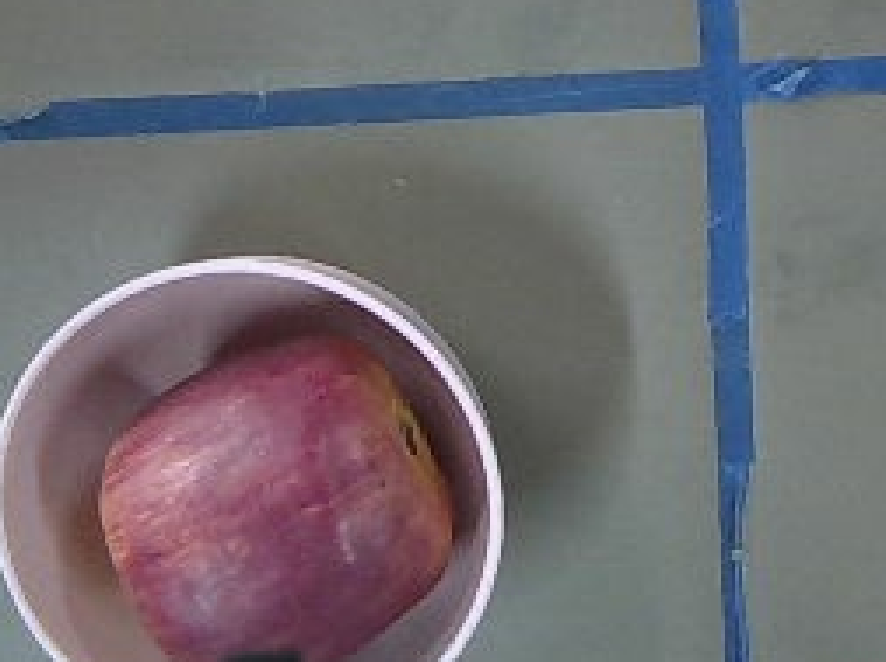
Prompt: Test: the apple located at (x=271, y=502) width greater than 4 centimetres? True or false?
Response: True

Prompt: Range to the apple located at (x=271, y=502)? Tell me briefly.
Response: Maybe 35.6 centimetres.

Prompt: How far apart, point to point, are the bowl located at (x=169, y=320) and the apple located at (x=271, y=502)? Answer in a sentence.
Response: I get 6.7 centimetres.

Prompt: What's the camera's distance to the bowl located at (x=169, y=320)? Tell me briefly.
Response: Around 40.2 centimetres.

